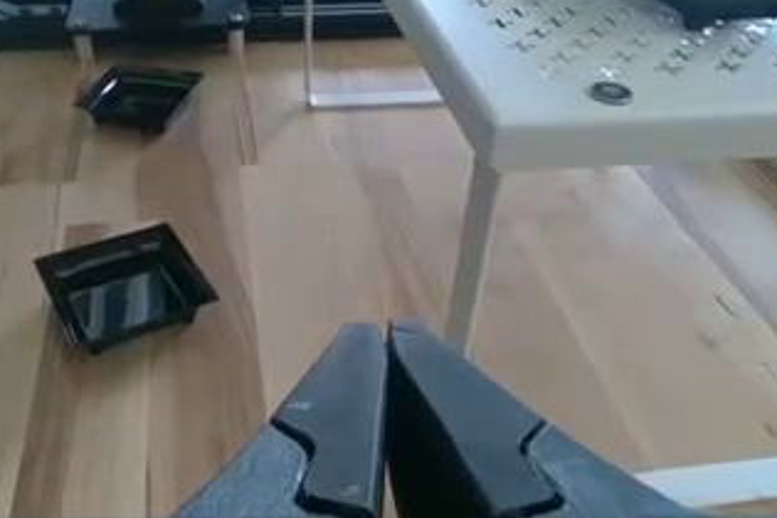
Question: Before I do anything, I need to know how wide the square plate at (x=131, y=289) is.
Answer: Approximately 6.2 cm.

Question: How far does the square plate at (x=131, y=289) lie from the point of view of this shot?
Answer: Approximately 34.8 cm.

